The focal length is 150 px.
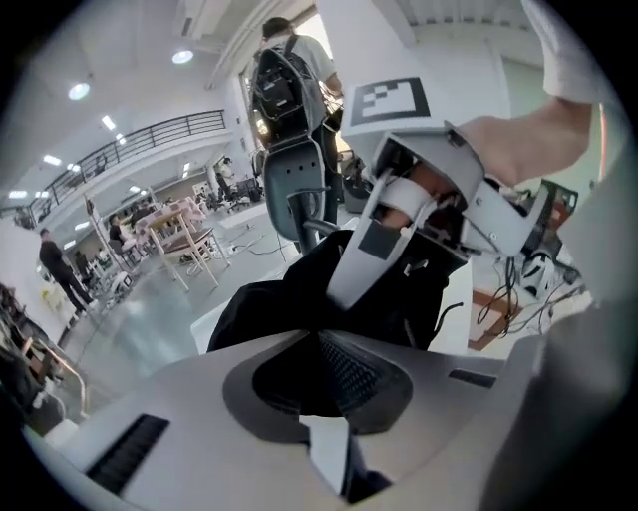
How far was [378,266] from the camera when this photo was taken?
0.10m

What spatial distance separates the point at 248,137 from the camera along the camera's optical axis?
3.64 meters

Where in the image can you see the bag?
[290, 309]

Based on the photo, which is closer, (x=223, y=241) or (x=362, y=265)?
(x=362, y=265)

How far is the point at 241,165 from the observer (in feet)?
13.15

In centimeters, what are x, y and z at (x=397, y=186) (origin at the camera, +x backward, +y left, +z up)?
(-8.2, -5.0, 4.3)

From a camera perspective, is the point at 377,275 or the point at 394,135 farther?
the point at 377,275

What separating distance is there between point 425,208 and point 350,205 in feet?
6.99

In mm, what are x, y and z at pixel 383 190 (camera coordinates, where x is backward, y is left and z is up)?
(-84, -41, 40)

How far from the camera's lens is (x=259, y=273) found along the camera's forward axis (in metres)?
1.18

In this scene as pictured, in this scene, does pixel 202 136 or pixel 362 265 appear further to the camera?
pixel 202 136

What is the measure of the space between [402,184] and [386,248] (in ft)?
0.14

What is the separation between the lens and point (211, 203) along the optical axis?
3.96 metres

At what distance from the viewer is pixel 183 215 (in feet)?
3.87

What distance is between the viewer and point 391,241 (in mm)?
88

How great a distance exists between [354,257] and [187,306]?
55.38 inches

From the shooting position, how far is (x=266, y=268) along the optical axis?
1223 millimetres

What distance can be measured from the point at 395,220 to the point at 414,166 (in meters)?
0.04
